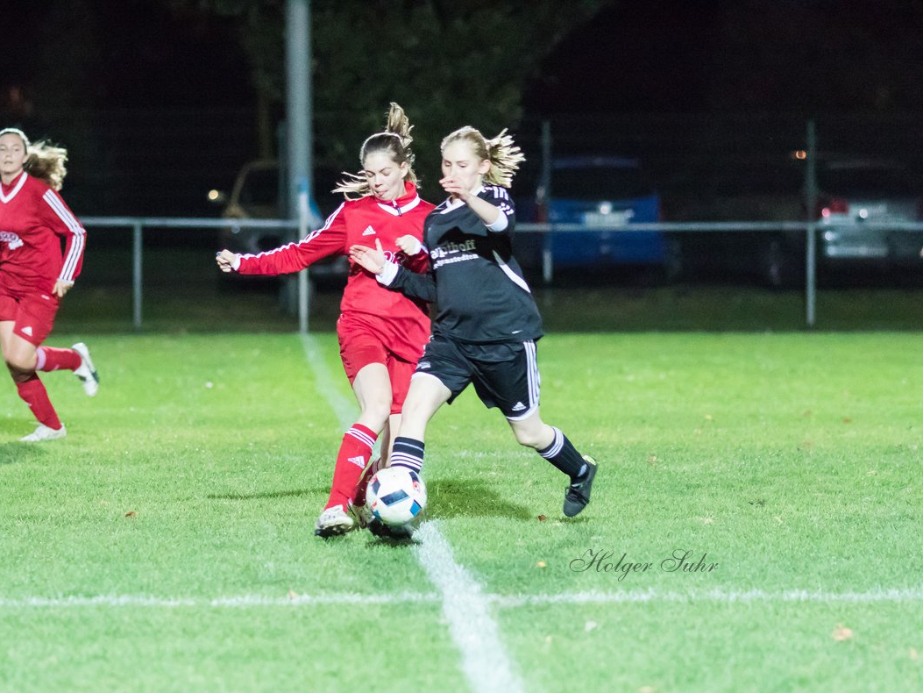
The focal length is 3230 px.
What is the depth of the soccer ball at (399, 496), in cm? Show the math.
Edges: (365, 497), (426, 497)
Physical size ≈ 22.4 cm
Size in pixels = 426 - 365 = 61 px
Depth = focal length · physical size / size in pixels = 3230 · 22.4 / 61 = 1186.1 cm
